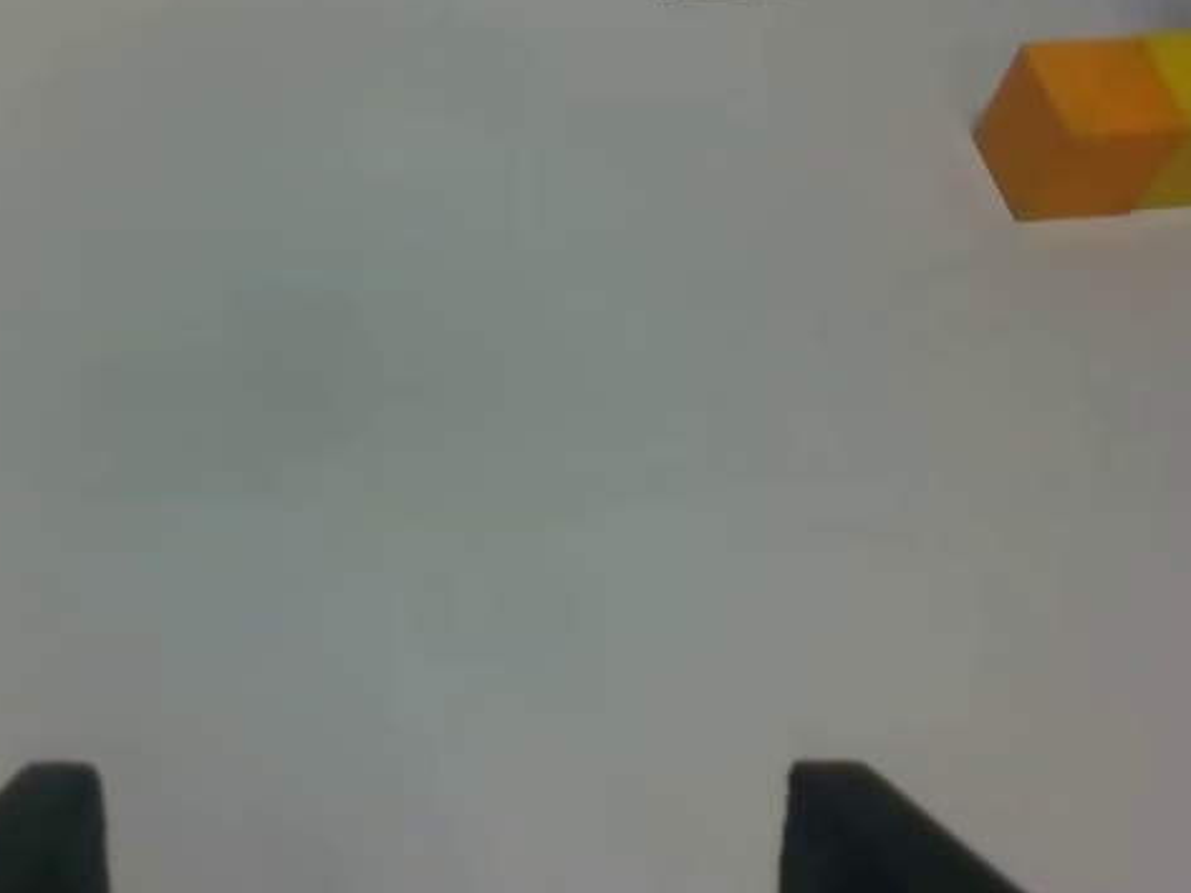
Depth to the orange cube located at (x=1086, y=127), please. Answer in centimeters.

about 45.2 cm

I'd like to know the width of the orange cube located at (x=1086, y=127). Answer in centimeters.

about 6.3 cm

